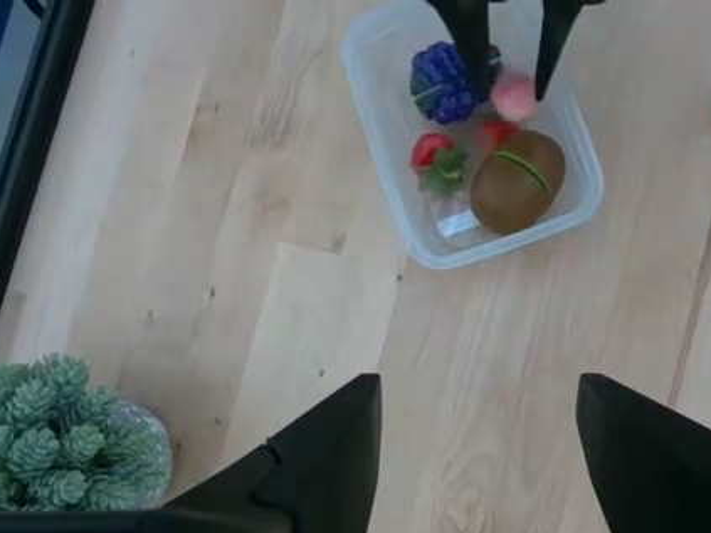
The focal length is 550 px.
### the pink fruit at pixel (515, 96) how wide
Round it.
3 cm.

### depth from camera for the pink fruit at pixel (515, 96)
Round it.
34 cm.

